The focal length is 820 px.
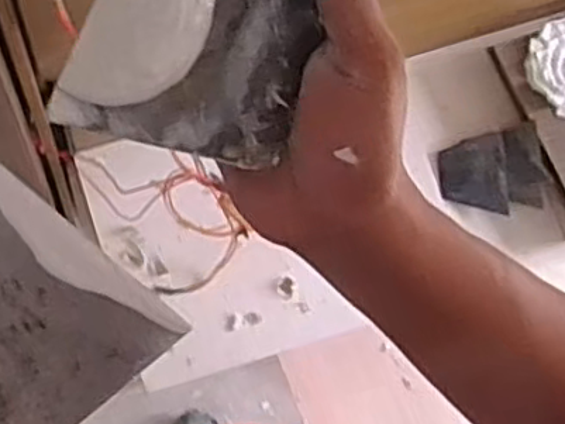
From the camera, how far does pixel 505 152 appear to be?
56.75 inches

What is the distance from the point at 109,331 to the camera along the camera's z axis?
0.294 meters

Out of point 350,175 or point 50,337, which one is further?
point 350,175

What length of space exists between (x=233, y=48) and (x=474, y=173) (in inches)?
45.87

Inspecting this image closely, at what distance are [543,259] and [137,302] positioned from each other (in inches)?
50.76

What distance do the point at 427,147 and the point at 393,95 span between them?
45.24 inches

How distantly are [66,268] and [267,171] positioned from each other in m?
0.095

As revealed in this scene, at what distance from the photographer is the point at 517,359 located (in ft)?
1.310

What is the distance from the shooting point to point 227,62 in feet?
1.064

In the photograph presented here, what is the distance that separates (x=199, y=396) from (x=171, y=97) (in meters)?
1.251

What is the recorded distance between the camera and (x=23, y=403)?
0.288 m

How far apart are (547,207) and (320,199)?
1181 mm

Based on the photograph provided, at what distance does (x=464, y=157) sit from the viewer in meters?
1.444

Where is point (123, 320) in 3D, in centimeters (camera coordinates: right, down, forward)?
(-5.7, 3.9, 29.5)

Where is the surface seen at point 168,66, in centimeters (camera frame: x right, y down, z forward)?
(-4.2, -5.4, 30.2)

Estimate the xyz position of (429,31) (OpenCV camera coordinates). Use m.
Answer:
(0.303, -0.386, 1.824)

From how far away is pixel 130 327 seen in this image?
0.296m

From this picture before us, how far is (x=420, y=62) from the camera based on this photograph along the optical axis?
145.8cm

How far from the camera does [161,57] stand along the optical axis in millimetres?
300
